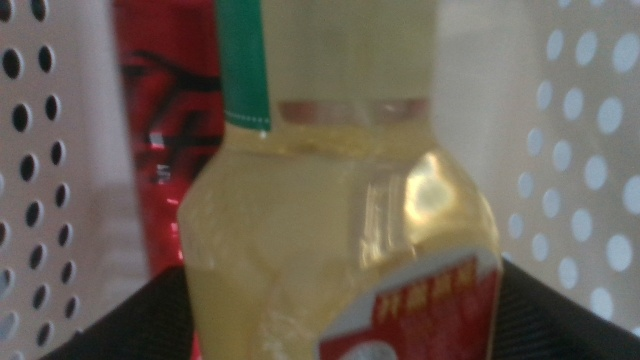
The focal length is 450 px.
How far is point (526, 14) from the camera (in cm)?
18.0
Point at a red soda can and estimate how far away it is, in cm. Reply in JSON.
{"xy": [165, 120], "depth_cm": 19.5}
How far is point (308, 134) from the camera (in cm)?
19.1
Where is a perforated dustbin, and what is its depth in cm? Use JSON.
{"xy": [590, 131], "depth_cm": 18.8}
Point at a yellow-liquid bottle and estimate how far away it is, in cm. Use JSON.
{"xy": [340, 201], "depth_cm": 15.6}
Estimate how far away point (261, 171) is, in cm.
16.3
